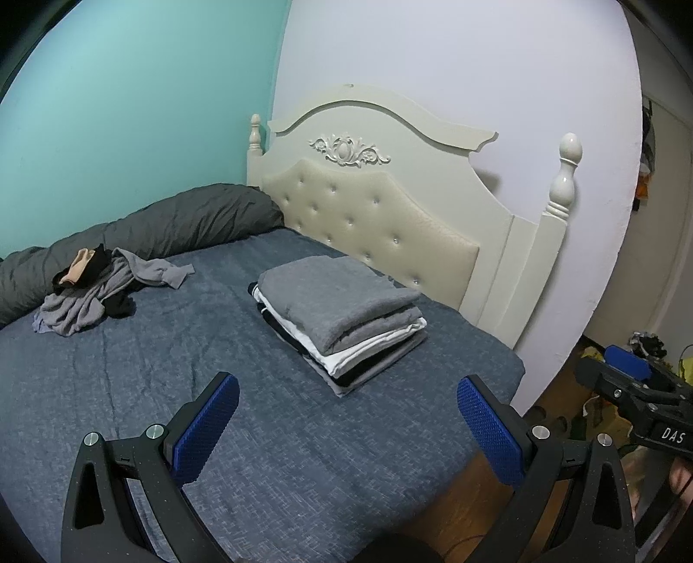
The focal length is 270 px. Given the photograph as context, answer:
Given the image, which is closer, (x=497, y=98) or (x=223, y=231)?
(x=497, y=98)

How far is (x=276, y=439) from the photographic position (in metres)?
0.406

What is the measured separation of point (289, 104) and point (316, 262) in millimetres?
1019

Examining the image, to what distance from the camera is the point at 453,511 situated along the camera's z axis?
63.6 centimetres

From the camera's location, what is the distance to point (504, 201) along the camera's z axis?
24.64 inches

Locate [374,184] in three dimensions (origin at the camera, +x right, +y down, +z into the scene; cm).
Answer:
(8.9, -35.1, 79.7)

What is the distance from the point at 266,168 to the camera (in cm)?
120.1

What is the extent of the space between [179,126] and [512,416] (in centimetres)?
150.6

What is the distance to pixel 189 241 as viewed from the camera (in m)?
0.920

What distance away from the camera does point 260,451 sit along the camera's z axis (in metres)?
0.380

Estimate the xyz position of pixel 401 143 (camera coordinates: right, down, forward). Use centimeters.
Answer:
(16.4, -44.5, 68.5)

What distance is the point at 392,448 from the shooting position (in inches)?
15.74

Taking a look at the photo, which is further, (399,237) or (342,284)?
(399,237)

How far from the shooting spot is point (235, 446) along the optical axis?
379mm

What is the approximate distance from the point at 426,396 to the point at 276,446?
0.305 m

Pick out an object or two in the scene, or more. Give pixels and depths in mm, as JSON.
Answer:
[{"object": "rolled dark grey duvet", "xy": [173, 225], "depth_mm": 871}, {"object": "blue-grey textured bedspread", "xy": [173, 368], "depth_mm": 500}]

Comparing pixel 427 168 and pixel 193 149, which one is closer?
pixel 427 168

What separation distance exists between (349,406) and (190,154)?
134.9cm
